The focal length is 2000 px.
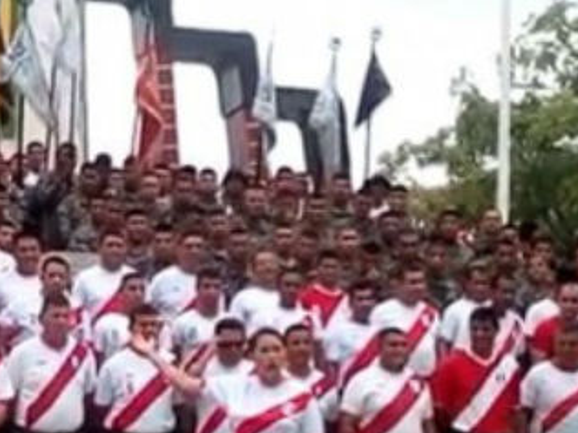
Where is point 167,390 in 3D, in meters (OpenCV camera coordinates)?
(-0.59, 0.84, 9.68)

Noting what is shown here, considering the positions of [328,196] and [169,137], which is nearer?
[328,196]

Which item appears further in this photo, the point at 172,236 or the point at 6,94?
the point at 6,94

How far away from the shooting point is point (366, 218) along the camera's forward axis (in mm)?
13313

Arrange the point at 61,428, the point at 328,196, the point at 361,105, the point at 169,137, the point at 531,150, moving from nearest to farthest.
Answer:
the point at 61,428
the point at 328,196
the point at 361,105
the point at 169,137
the point at 531,150

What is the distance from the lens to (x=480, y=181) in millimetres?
33706

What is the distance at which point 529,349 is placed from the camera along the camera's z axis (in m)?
10.8

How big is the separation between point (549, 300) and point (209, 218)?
220cm

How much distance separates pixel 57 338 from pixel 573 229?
2401 centimetres

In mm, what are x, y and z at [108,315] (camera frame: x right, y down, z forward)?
(-936, 513, 10375)

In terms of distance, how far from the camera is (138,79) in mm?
23673

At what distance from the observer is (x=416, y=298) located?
35.0ft

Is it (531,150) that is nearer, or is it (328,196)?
(328,196)

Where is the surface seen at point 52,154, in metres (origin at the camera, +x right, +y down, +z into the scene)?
(-2.16, -0.57, 18.23)

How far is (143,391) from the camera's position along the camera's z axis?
965 centimetres

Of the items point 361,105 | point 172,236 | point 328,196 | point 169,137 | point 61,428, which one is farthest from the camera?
point 169,137

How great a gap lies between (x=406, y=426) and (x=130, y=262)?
2.23 m

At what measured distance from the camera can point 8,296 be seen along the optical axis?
1057cm

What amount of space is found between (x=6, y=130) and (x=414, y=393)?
1380 centimetres

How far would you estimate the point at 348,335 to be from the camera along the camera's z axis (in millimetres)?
10522

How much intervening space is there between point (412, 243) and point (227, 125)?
17130 mm

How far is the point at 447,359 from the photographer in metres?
10.2

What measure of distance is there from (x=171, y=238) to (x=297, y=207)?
2.29 metres
